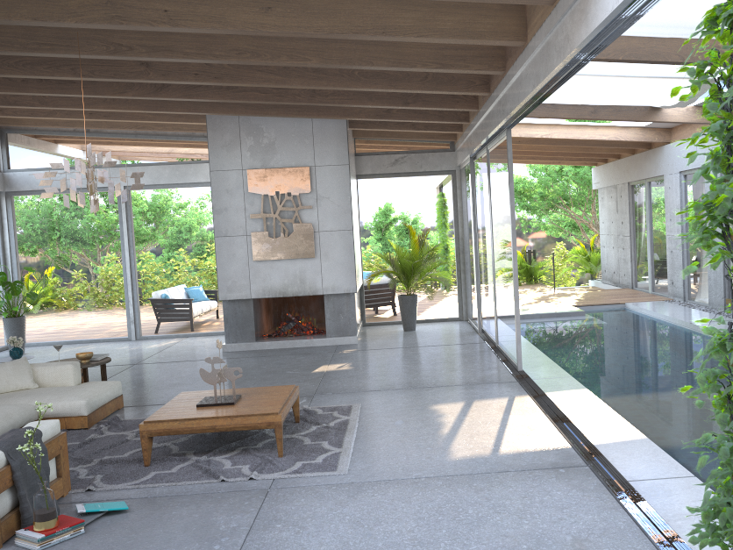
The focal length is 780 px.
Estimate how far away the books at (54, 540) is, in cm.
446.8
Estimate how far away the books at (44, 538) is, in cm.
448.2
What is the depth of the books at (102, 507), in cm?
486.6
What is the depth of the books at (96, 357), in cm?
854.2
